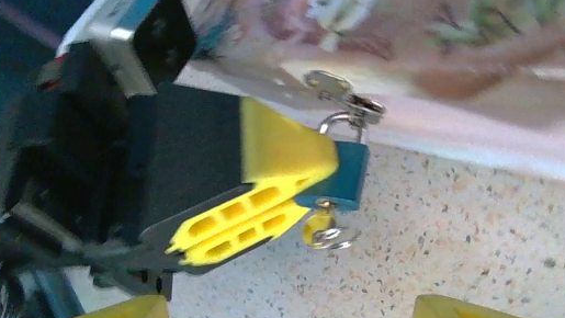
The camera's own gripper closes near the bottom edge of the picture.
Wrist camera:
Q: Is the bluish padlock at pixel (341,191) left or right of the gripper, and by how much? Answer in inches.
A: 0.8 inches right to line up with the bluish padlock at pixel (341,191).
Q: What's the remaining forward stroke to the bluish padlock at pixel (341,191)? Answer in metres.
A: About 0.066 metres, forward only.
